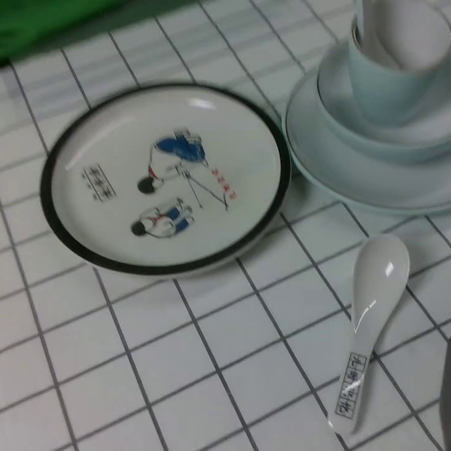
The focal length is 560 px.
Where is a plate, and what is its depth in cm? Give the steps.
Position in the image: (166, 177)
Edges: (41, 180), (289, 180)
Size in the image = 289 − 41 = 248 px
Real size ≈ 18.9 cm
Depth = focal length × real size / size in the image = 560 × 18.9 / 248 = 42.7 cm
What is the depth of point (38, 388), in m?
0.36
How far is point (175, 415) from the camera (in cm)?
34.8
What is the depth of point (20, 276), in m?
0.41
